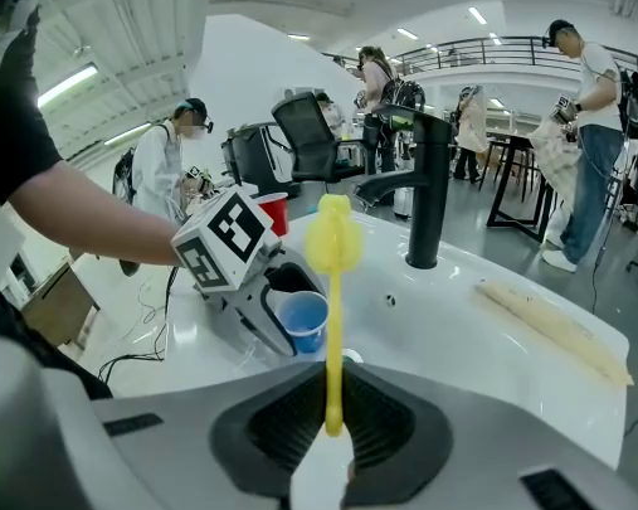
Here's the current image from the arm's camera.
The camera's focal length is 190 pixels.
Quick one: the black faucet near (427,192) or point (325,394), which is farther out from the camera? the black faucet near (427,192)
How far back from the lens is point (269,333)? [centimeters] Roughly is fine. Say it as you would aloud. twenty centimetres
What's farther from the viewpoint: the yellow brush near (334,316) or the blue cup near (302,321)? the blue cup
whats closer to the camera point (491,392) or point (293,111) point (491,392)
